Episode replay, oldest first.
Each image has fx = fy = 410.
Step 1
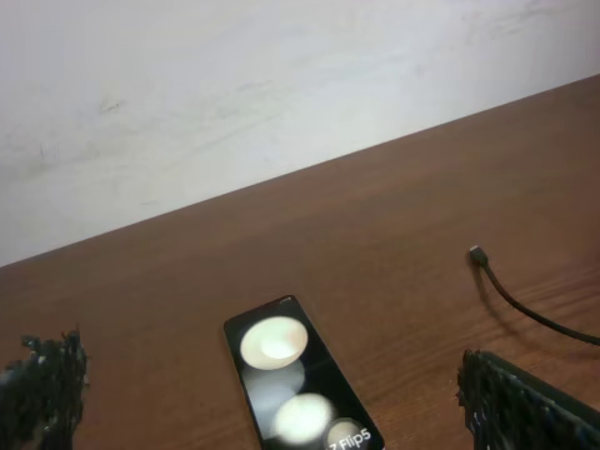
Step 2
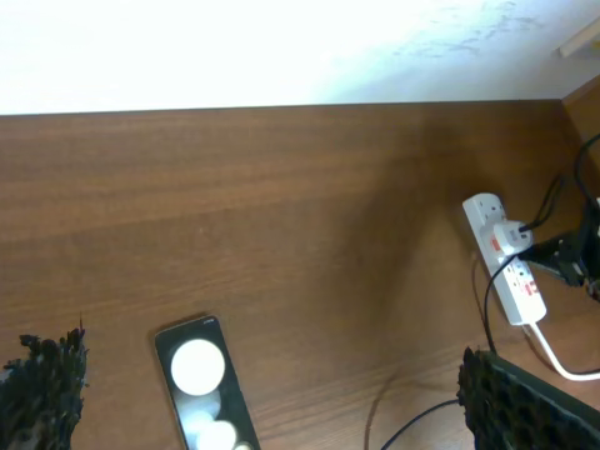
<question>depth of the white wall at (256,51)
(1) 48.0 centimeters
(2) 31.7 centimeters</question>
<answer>(1) 48.0 centimeters</answer>
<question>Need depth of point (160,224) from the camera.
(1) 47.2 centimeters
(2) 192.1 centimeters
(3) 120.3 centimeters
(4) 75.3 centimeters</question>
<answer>(1) 47.2 centimeters</answer>
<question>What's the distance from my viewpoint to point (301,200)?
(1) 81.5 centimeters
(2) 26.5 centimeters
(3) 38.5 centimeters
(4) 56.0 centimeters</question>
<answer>(4) 56.0 centimeters</answer>
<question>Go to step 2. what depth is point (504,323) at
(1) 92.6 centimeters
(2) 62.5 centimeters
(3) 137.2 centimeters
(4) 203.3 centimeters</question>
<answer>(2) 62.5 centimeters</answer>
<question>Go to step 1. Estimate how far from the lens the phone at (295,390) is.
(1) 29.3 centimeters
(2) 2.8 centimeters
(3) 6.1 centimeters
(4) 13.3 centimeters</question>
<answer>(1) 29.3 centimeters</answer>
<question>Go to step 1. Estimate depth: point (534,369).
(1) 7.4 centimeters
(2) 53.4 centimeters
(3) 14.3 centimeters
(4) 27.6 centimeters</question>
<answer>(4) 27.6 centimeters</answer>
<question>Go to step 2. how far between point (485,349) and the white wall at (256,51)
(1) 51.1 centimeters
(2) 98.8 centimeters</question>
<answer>(1) 51.1 centimeters</answer>
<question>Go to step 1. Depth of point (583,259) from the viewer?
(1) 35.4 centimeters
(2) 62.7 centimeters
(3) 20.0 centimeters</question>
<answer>(1) 35.4 centimeters</answer>
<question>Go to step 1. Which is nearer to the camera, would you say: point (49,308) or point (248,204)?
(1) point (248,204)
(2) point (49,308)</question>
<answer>(2) point (49,308)</answer>
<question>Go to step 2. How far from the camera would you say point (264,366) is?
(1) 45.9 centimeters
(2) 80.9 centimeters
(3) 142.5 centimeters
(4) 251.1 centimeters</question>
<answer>(1) 45.9 centimeters</answer>
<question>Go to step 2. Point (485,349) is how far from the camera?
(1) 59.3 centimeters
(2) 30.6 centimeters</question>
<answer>(1) 59.3 centimeters</answer>
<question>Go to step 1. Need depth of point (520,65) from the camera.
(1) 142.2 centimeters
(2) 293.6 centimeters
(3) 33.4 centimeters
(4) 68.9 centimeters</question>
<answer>(4) 68.9 centimeters</answer>
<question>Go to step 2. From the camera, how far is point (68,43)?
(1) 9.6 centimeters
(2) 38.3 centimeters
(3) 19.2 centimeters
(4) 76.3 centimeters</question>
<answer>(2) 38.3 centimeters</answer>
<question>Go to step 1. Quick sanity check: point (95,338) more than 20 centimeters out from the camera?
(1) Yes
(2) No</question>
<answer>(1) Yes</answer>
